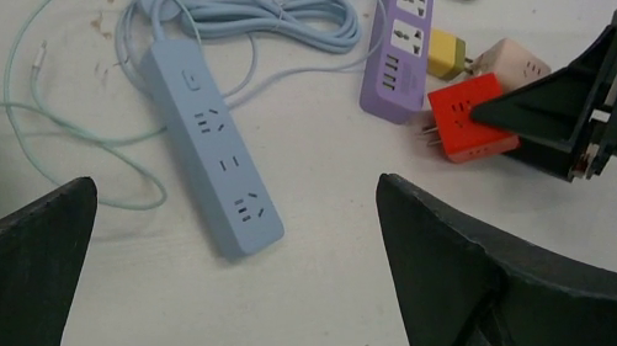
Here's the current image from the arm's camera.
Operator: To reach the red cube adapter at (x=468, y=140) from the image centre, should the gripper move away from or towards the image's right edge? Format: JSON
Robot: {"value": "towards"}
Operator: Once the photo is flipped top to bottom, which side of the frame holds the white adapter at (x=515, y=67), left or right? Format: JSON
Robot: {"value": "right"}
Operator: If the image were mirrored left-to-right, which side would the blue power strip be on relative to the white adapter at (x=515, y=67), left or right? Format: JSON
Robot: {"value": "right"}
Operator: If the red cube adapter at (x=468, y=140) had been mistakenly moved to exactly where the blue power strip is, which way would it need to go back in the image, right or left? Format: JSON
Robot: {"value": "right"}
